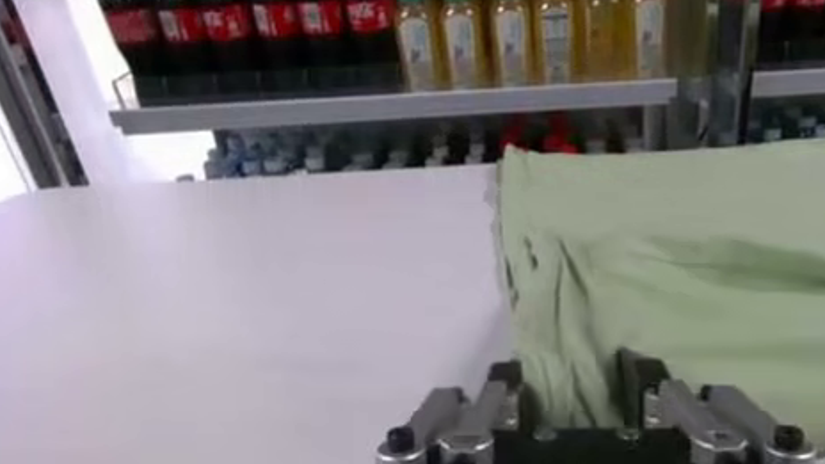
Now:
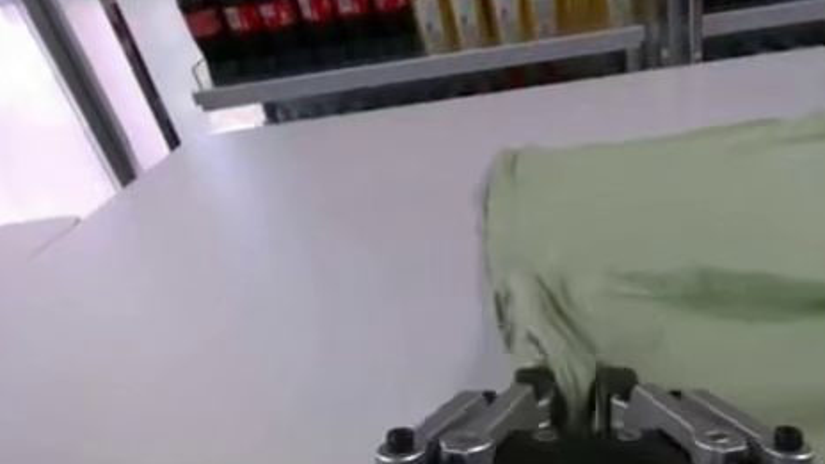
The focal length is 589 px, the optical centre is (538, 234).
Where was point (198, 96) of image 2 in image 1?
[116, 117]
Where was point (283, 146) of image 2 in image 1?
[147, 233]
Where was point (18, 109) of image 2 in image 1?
out of view
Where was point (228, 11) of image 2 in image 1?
[163, 15]
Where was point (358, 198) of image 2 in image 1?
[223, 382]
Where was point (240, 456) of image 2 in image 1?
out of view
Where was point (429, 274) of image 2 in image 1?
out of view
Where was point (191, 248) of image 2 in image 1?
out of view
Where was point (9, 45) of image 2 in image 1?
out of view
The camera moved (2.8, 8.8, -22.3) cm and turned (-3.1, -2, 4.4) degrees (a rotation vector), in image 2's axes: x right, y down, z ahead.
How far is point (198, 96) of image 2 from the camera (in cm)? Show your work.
Same point in image 1: (116, 117)
Lens distortion: small
Without the rotation = (116, 117) rotated by (3.1, 2, -4.4) degrees = (133, 118)
Disparity in x = 133 − 198 = -65 px
Pixels from centre = 133 − 538 = -405 px
Depth = (focal length × move right − pixels from centre × move ahead) / disparity = (589 × 2.8 − (-405) × (-22.3)) / (-65) = (1649.2 − 9031.5) / (-65) = -7382.3 / (-65) = 113.6 cm
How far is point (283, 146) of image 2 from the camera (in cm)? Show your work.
Same point in image 1: (147, 233)
Lens distortion: small
Without the rotation = (147, 233) rotated by (3.1, 2, -4.4) degrees = (176, 230)
Disparity in x = 176 − 283 = -107 px
Pixels from centre = 176 − 538 = -362 px
Depth = (focal length × move right − pixels from centre × move ahead) / disparity = (589 × 2.8 − (-362) × (-22.3)) / (-107) = (1649.2 − 8072.6) / (-107) = -6423.4 / (-107) = 60.0 cm
